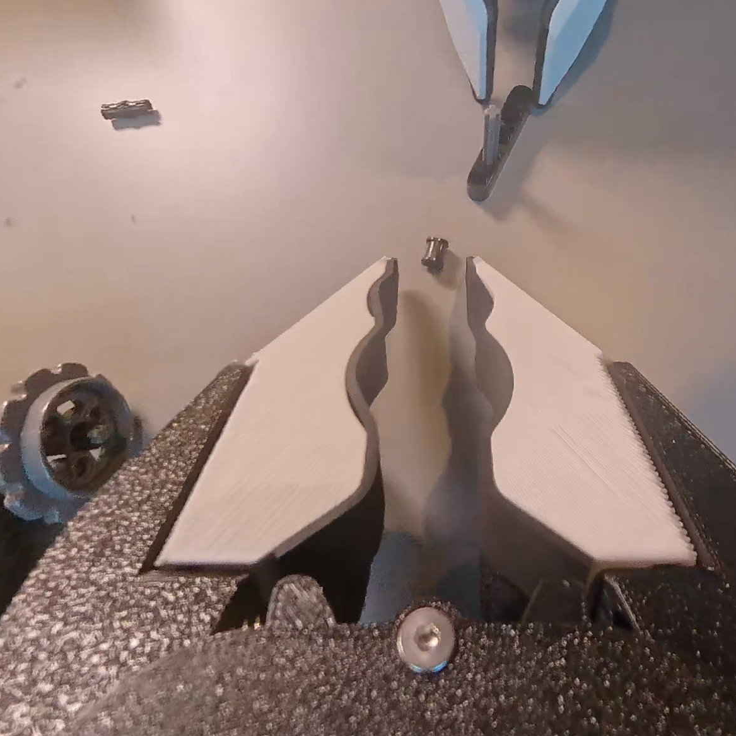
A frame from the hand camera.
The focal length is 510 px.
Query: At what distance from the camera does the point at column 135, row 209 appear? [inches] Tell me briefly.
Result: Depth: 7.1in.
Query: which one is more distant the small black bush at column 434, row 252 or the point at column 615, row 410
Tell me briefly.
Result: It's the small black bush at column 434, row 252.
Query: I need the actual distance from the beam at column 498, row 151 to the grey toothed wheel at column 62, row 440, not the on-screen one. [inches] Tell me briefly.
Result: Around 5.7in.
